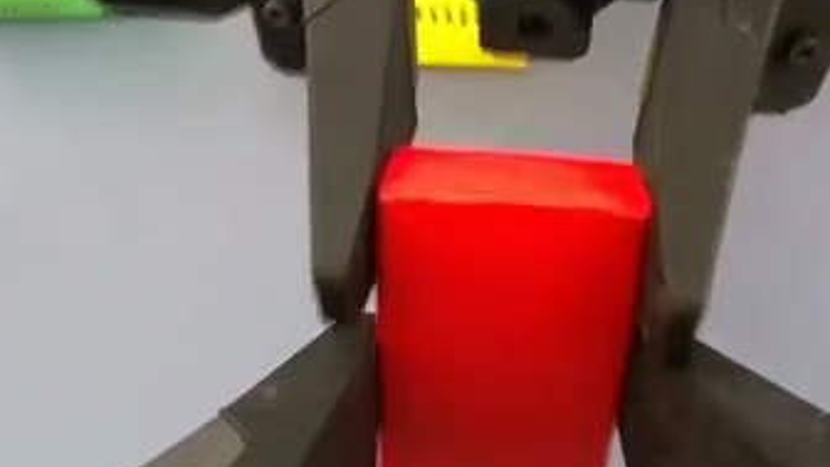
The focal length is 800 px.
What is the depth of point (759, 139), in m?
0.35
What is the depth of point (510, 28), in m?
0.14
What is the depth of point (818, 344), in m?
0.28
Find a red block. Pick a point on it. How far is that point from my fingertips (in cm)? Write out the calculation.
Where the fingertips would meet: pixel (495, 363), depth: about 11.0 cm
Red block: pixel (510, 228), depth: about 9.0 cm
Forward = object depth - fingertip depth = 9.0 - 11.0 = -2.0 cm
Right of the fingertips: about 0.0 cm
Down from the fingertips: about -1.8 cm
Distance = sqrt(forward^2 + right^2 + down^2) = sqrt((-2.0)^2 + 0.0^2 + (-1.8)^2) = 2.7 cm
